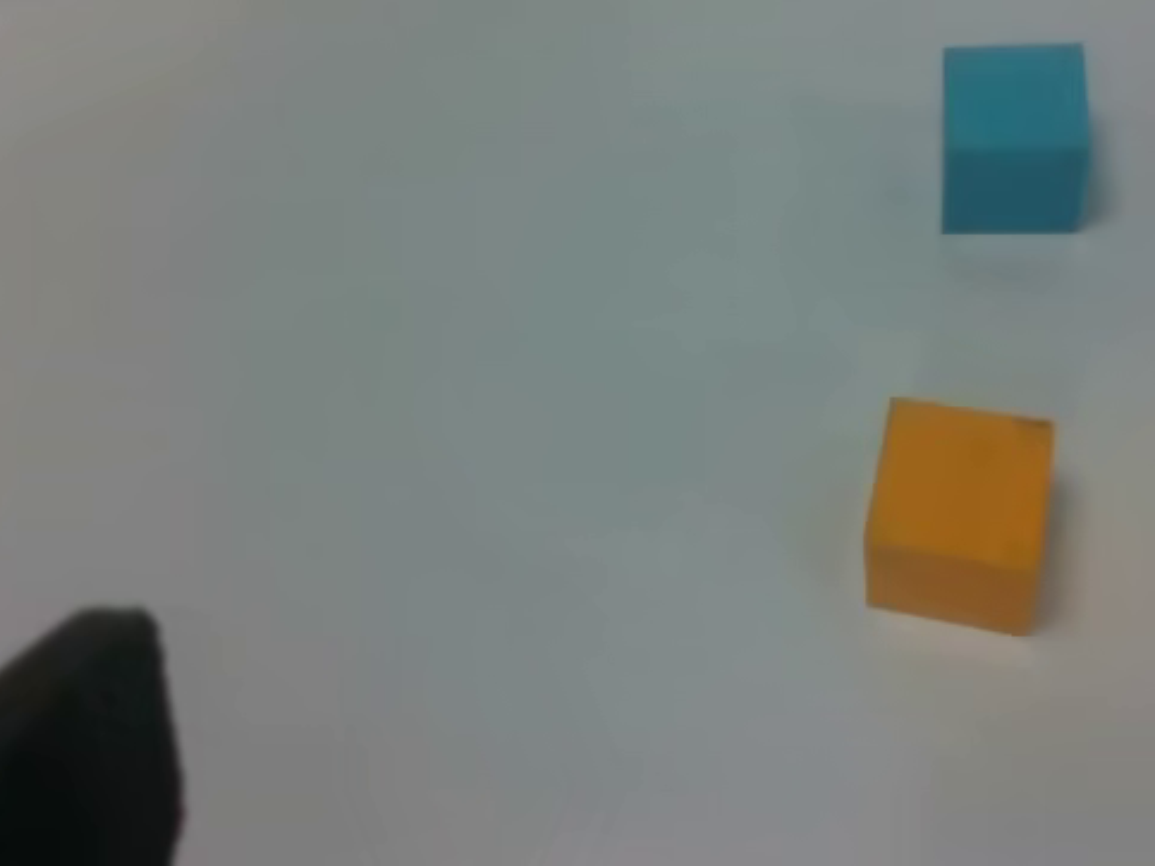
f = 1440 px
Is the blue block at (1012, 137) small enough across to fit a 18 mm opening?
no
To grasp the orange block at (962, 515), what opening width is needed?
~41 mm
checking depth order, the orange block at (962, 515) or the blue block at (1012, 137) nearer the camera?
the orange block
